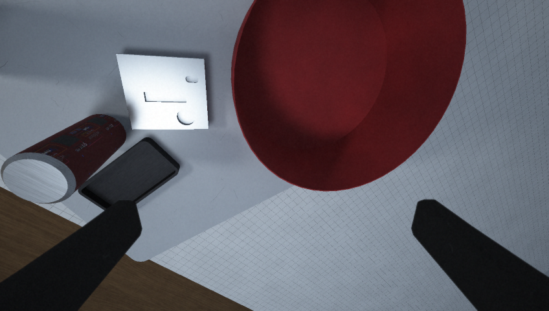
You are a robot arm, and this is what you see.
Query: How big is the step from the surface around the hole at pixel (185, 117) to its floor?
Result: 0.3 inches
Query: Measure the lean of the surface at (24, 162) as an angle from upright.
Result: 89°
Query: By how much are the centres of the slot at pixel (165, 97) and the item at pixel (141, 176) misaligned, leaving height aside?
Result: 5.6 inches
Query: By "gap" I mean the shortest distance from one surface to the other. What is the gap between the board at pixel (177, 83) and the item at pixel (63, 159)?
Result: 0.6 inches
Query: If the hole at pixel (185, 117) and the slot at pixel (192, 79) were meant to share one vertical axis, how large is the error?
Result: 2.1 inches
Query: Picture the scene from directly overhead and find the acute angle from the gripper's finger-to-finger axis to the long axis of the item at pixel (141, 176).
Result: 33°
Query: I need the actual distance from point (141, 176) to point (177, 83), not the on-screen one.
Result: 6.4 inches
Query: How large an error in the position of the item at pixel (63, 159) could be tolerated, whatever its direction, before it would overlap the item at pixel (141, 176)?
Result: 0.4 inches
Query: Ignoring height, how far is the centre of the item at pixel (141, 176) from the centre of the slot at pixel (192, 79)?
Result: 7.2 inches
